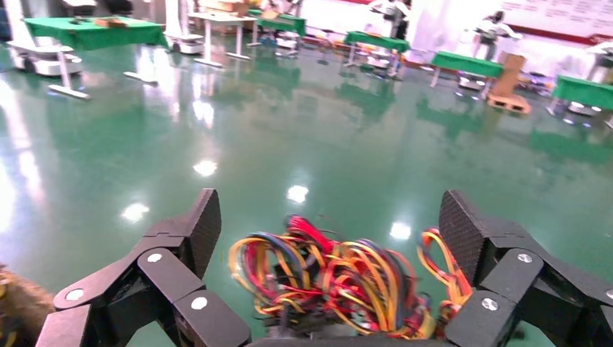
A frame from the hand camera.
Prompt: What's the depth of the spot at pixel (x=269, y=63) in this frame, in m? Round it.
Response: 5.7m.

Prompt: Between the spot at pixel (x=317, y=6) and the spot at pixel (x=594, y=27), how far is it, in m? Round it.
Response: 5.2m.

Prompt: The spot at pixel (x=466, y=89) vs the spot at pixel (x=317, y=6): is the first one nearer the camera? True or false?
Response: True.

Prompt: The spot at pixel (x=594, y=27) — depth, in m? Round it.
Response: 6.1m.

